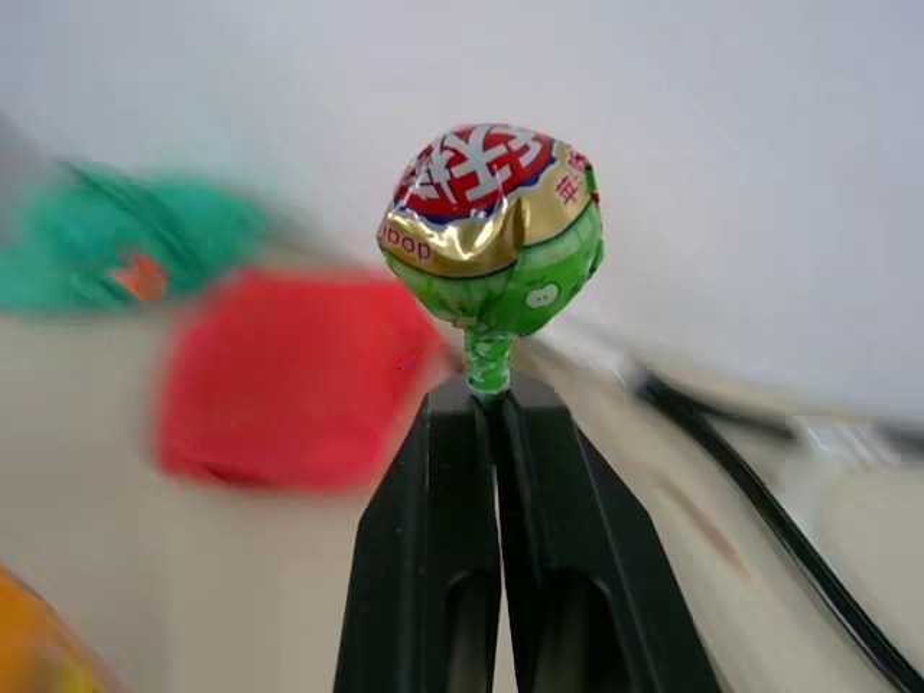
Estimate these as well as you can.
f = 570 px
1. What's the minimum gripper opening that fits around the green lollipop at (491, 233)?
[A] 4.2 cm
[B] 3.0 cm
B
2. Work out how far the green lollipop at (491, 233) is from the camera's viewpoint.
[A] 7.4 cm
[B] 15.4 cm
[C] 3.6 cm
A
